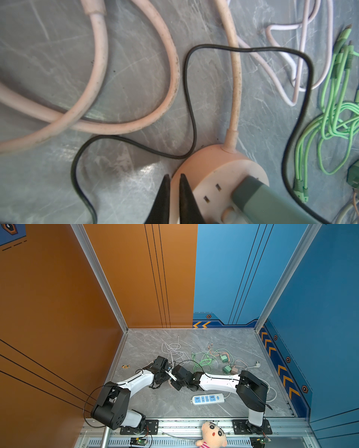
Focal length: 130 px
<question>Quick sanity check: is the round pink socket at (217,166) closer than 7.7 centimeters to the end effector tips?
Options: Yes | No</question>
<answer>Yes</answer>
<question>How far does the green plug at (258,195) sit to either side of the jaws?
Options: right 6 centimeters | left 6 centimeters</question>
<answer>right 6 centimeters</answer>
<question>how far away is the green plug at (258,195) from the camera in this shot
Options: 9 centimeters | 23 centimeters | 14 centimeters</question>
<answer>9 centimeters</answer>
